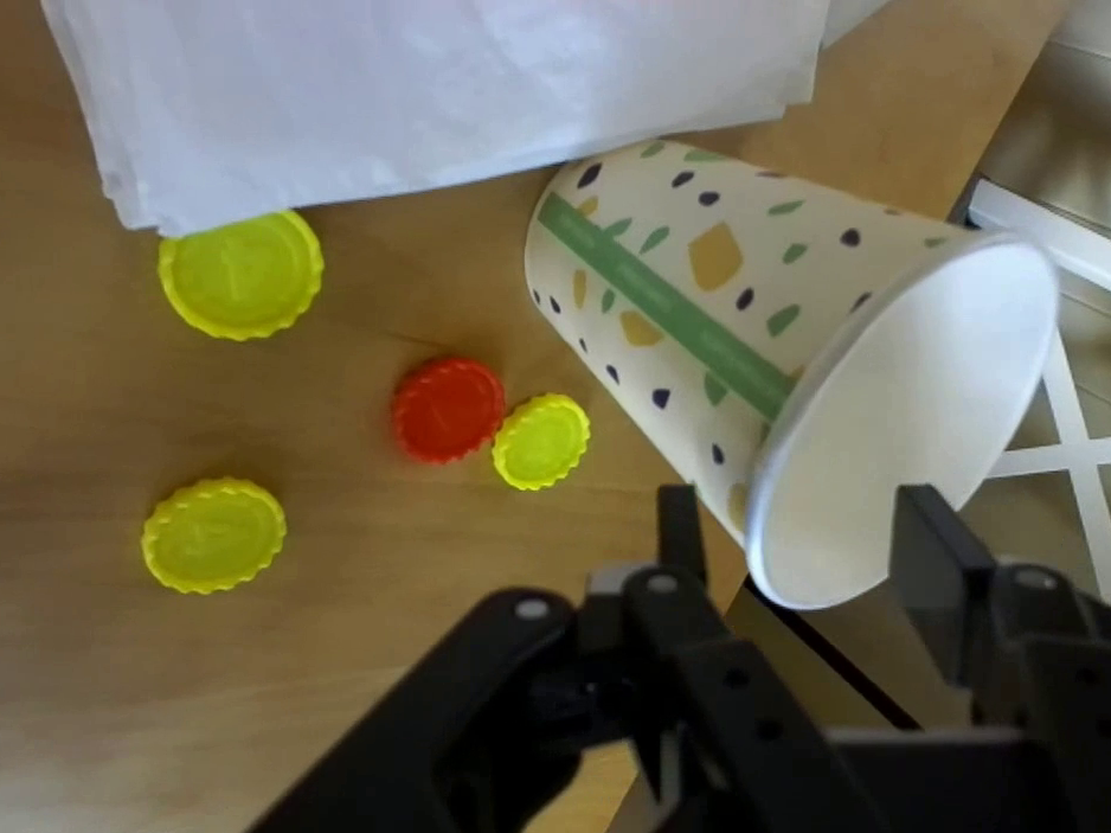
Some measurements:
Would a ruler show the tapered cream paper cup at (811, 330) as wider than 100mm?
No.

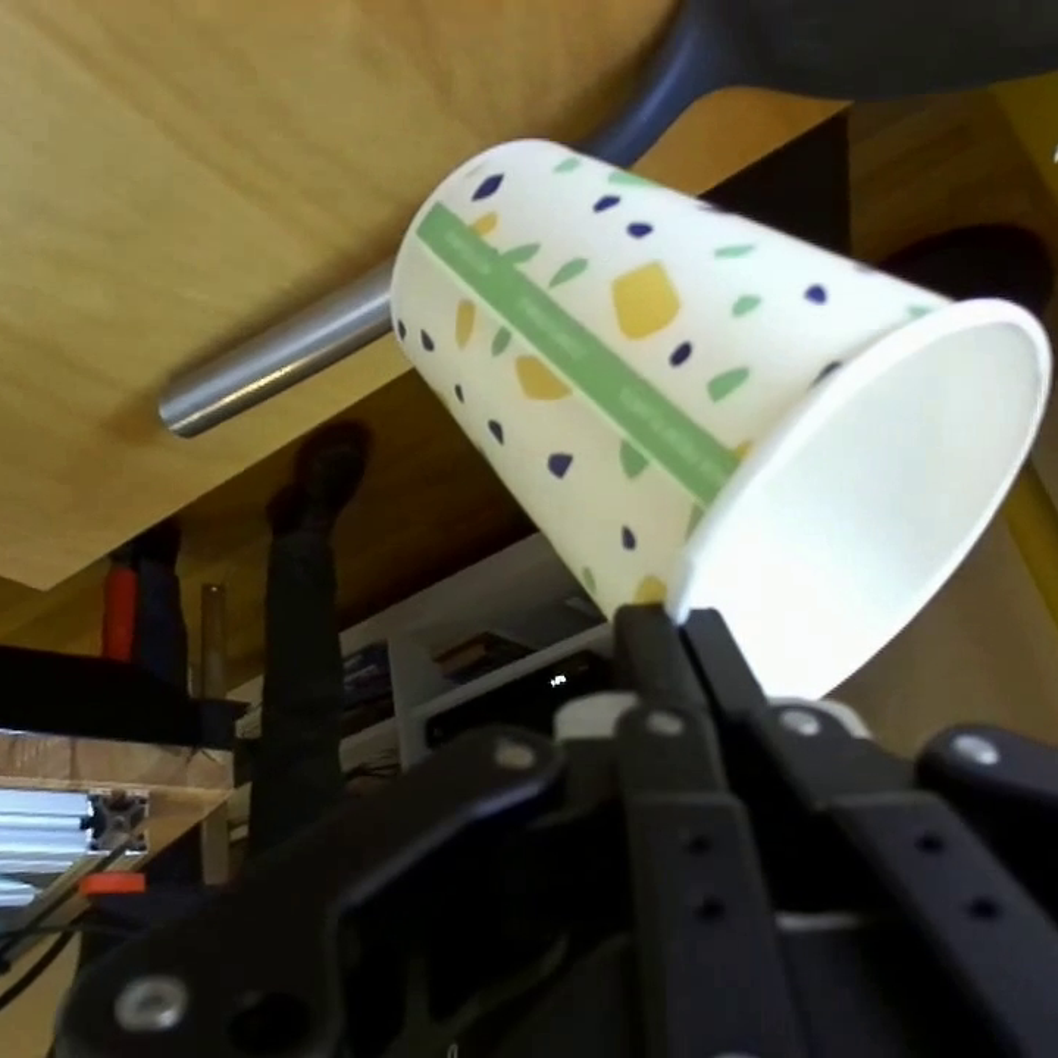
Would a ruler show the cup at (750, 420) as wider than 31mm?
Yes.

